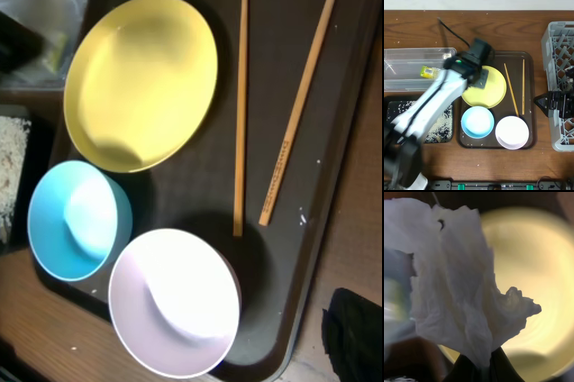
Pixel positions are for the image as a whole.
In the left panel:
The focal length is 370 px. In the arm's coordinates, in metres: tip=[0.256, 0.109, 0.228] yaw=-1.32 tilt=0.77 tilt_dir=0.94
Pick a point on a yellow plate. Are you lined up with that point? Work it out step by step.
Yellow plate: pixel (142, 82)
Where the gripper would land, going straight down: (293, 268)
Error right in the image ~ -0.140 m
Error up in the image ~ 0.188 m
Image right, in the arm's axes = (cos(yaw), sin(yaw)) = (cos(-1.32), sin(-1.32)) = (0.248, -0.969)
Image up, in the arm's axes = (-sin(yaw), cos(yaw)) = (0.969, 0.248)
Move = error right * image right + error up * image up = -0.140 * (0.248, -0.969) + 0.188 * (0.969, 0.248) = (0.147, 0.182) m
New position = tip + move = (0.256, 0.109) + (0.147, 0.182) = (0.403, 0.291) m
Distance to move = sqrt(0.147**2 + 0.182**2) = 0.234 m
Lined up (within 0.02 m)? 0.234 >= 0.02, so no
